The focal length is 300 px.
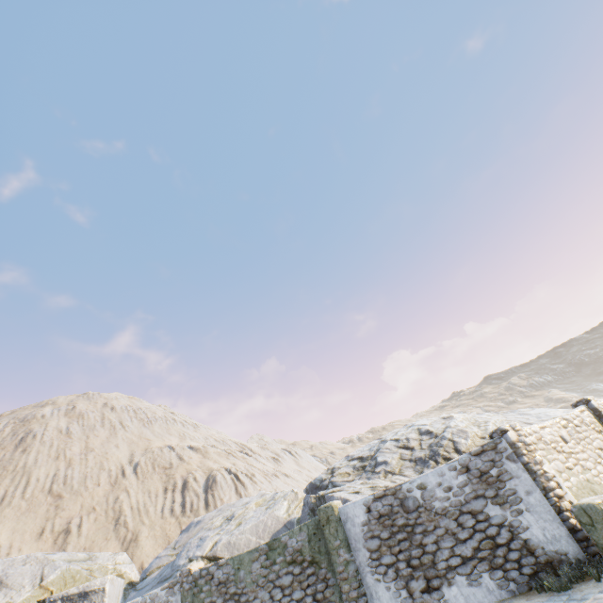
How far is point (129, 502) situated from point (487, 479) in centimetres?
4545

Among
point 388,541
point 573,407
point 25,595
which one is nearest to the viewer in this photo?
point 388,541

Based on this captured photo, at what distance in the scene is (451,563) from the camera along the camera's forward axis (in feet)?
26.1

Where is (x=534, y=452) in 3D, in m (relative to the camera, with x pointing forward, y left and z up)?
(8.22, -6.36, -4.12)

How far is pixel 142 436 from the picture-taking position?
60906mm

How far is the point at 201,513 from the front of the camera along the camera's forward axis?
35.5 m

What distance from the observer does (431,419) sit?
22953mm

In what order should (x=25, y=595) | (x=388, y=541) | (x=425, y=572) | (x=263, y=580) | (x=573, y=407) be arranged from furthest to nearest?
(x=25, y=595) → (x=573, y=407) → (x=263, y=580) → (x=388, y=541) → (x=425, y=572)

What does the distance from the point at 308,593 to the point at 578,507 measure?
25.5 ft

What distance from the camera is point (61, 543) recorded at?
31688 millimetres

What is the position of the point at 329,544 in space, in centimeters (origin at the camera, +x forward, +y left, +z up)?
(934, -86, -752)

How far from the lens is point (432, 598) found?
309 inches

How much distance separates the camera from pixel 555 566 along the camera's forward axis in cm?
711

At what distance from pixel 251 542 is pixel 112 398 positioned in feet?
261

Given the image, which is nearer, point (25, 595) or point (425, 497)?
point (425, 497)

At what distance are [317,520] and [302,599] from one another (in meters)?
2.09

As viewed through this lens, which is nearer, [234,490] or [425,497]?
[425,497]

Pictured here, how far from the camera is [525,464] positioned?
8.04m

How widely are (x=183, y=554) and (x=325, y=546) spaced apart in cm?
868

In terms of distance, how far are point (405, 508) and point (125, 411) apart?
255 feet

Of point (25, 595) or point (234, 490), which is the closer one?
point (25, 595)

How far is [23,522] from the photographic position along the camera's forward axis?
34.5 m

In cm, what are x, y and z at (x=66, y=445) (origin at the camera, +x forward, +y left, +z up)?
(5144, 4011, -2451)
